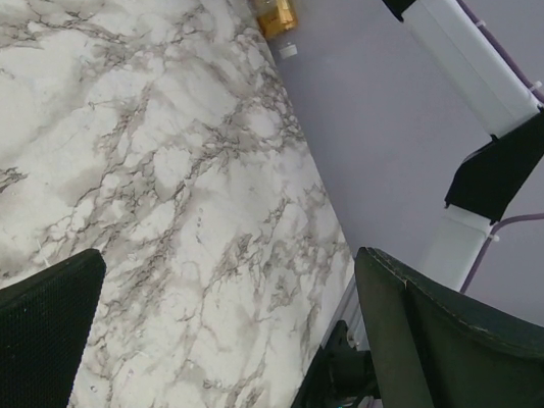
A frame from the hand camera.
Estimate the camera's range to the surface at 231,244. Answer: Approximately 21.1 in
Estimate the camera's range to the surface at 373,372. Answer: Approximately 24.6 in
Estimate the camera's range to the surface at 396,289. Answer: Approximately 4.4 in
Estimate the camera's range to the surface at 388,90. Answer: Approximately 30.8 in
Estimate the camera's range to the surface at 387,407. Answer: Approximately 4.7 in
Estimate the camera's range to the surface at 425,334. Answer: Approximately 3.8 in
